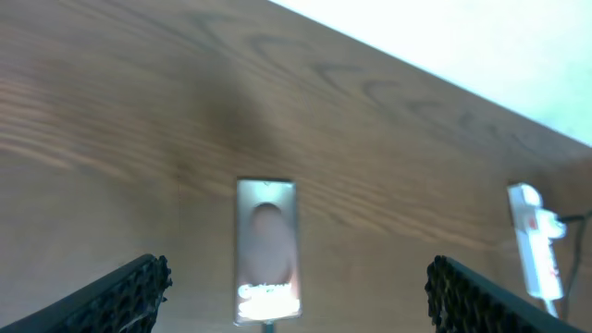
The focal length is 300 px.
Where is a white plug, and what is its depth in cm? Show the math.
Location: (539, 228)
Edge pixels: (531, 186), (554, 299)
Size in the image = sqrt((554 - 531)**2 + (299 - 186)**2) = 115 px
True size ~ 20.6 cm
Depth = focal length * true size / size in the image = 300 * 20.6 / 115 = 53.7 cm
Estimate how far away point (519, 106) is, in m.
0.700
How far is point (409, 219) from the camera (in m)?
0.473
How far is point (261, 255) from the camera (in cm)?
35.3
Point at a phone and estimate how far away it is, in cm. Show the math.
Location: (268, 302)
Edge pixels: (235, 251), (298, 249)
Size in the image = sqrt((298 - 235)**2 + (251 - 249)**2) = 63 px
True size ~ 7.7 cm
Depth = focal length * true size / size in the image = 300 * 7.7 / 63 = 36.7 cm
